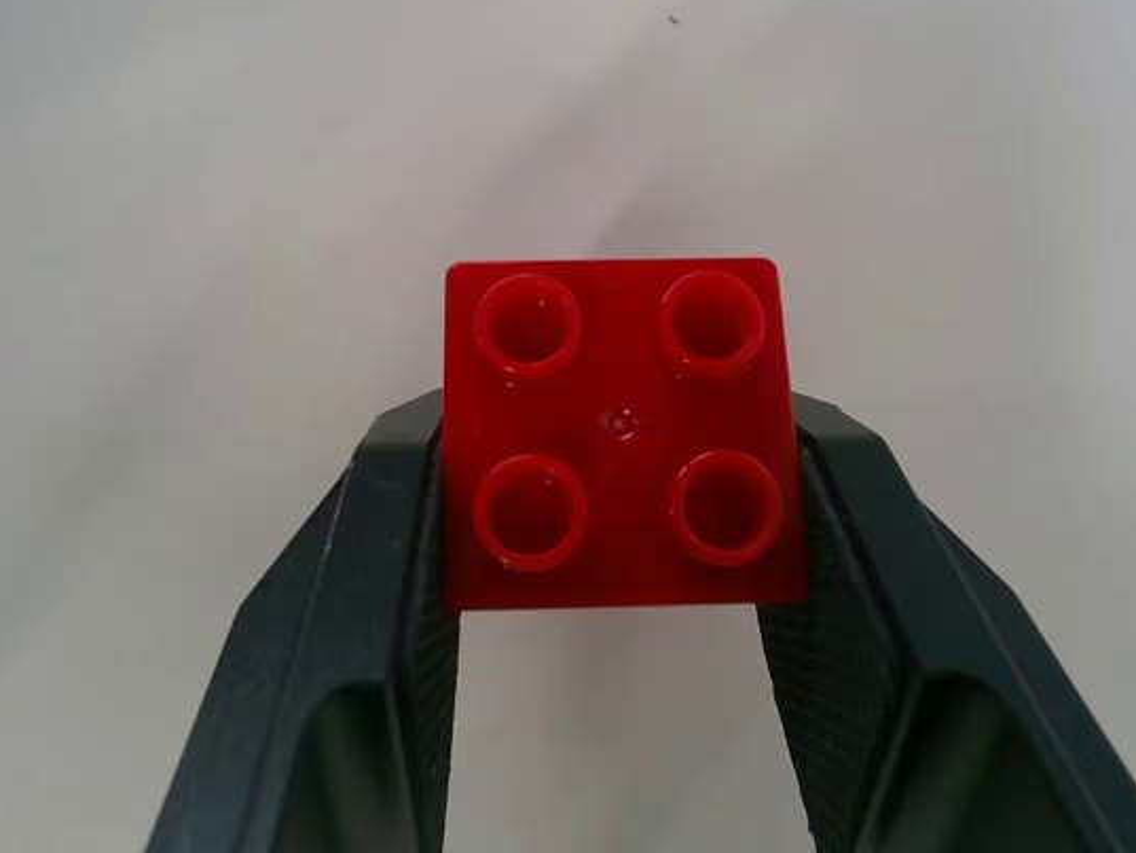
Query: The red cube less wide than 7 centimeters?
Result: yes
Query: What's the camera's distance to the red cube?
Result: 7.5 centimeters
